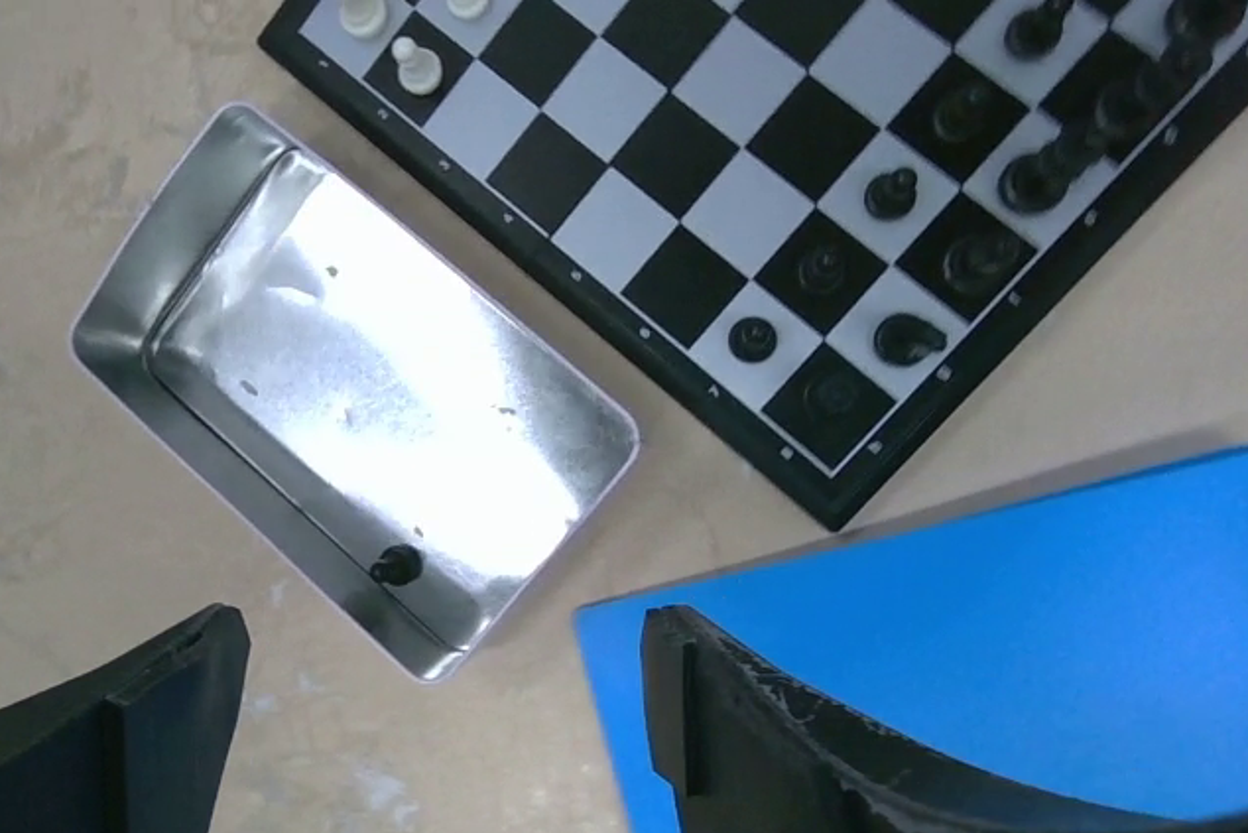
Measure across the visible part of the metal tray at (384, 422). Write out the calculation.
Actual size ≈ 19.6 cm
Opposite edges: (142, 219), (544, 564)
Size in pixels = sqrt((544 - 142)^2 + (564 - 219)^2) = 530 px
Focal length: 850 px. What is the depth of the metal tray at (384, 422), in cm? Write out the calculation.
Distance = focal length * actual size / size in pixels = 850 * 19.6 / 530 = 31.4 cm
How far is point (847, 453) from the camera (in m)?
0.280
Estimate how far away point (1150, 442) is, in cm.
27.5
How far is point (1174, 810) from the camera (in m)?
0.266
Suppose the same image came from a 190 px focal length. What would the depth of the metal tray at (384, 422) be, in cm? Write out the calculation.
Distance = focal length * actual size / size in pixels = 190 * 19.6 / 530 = 7.0 cm
